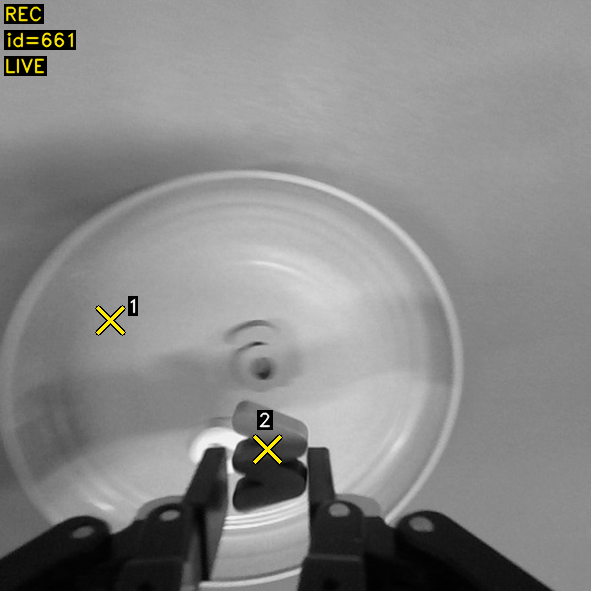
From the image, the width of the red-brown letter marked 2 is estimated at 2 cm.
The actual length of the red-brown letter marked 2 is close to 3 cm.
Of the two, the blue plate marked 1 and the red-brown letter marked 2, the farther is the blue plate.
